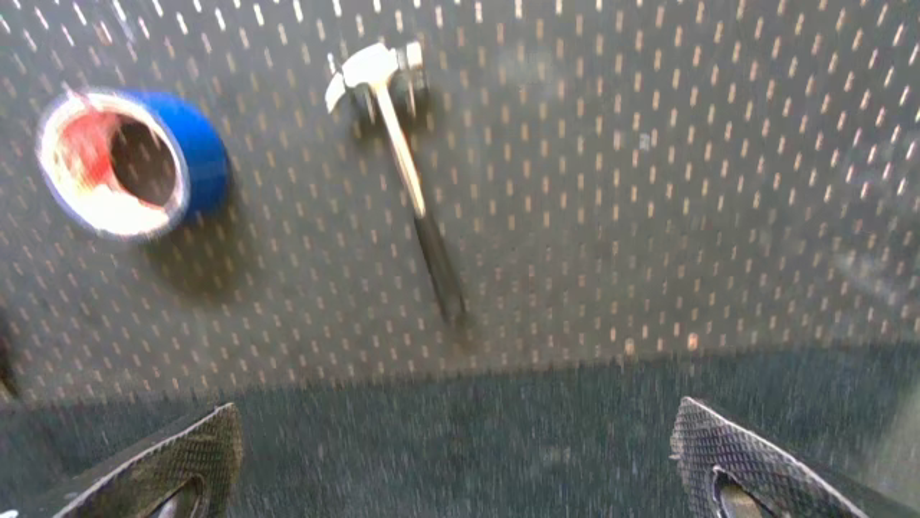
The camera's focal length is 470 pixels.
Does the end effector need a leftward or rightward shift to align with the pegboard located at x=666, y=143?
right
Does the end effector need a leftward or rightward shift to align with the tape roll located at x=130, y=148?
left
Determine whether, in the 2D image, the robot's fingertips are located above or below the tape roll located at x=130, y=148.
below
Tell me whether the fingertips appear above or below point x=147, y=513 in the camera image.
above
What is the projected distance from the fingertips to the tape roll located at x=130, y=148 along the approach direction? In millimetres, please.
roughly 250 millimetres
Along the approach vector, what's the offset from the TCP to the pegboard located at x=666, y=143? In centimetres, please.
roughly 25.3 centimetres
